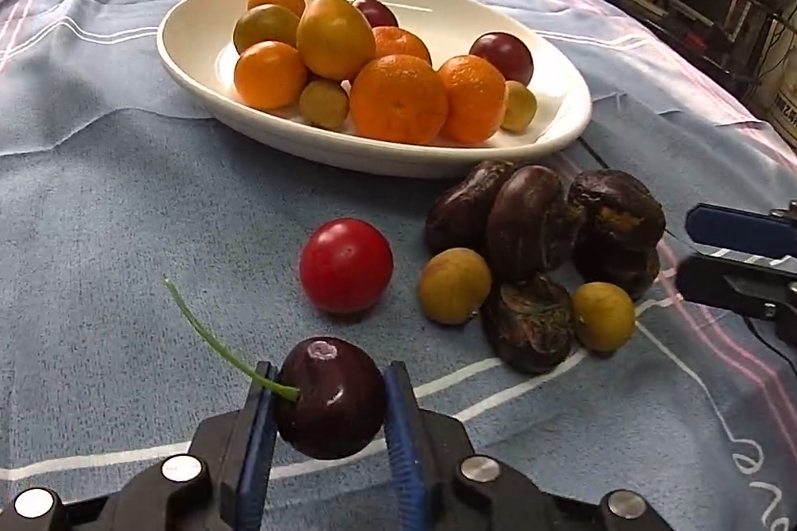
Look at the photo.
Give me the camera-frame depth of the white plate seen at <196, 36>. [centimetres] I'd say 26.5 centimetres.
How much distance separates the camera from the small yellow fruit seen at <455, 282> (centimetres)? Looks like 15.9 centimetres.
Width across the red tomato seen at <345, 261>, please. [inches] 1.2 inches or so.
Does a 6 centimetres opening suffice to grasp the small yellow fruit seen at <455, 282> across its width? yes
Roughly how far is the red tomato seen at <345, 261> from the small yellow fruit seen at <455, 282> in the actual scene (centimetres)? That's roughly 3.8 centimetres.
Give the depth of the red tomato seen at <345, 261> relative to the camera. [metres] The red tomato seen at <345, 261> sits about 0.153 metres away.
